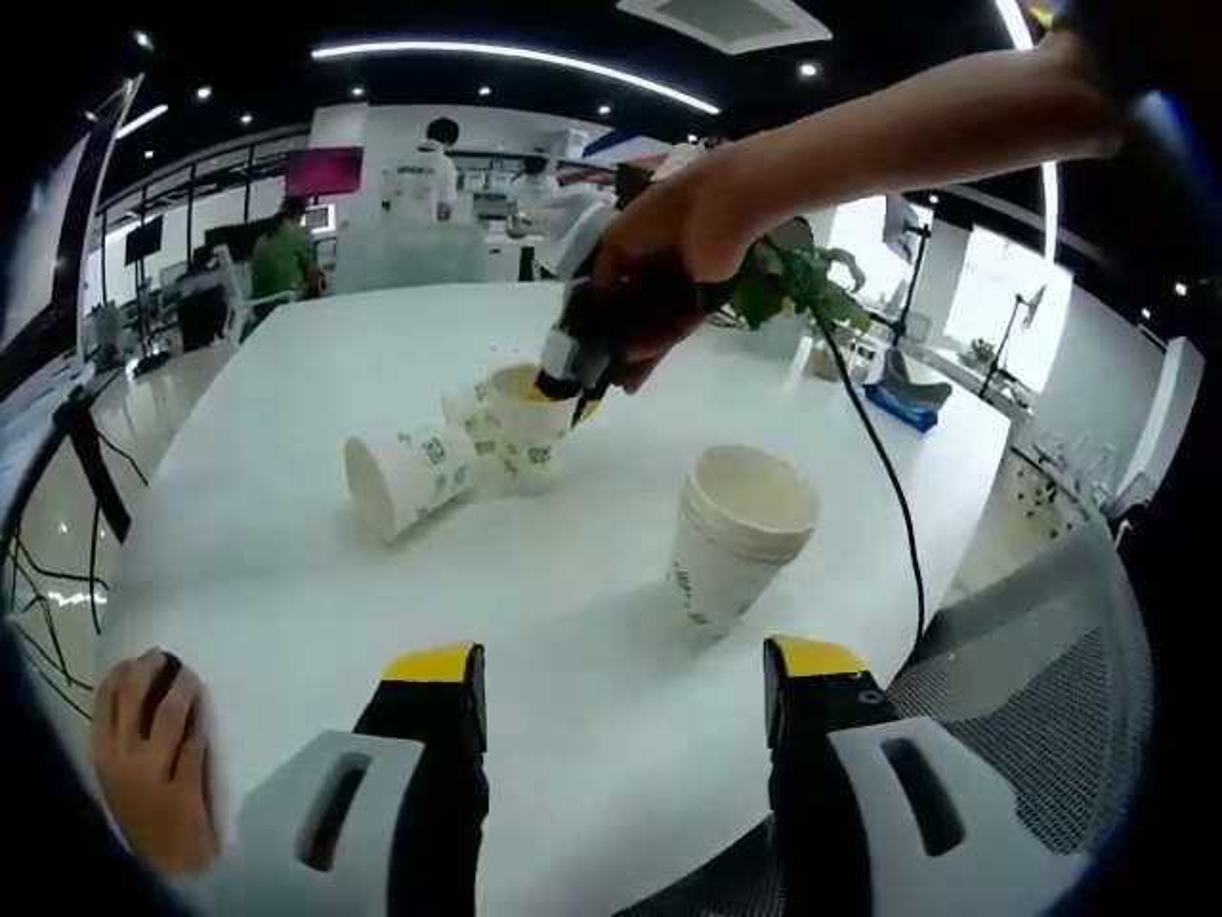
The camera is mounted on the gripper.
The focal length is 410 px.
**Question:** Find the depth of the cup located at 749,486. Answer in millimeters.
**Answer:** About 225 millimeters

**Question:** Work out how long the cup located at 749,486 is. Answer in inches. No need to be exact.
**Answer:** About 4 inches

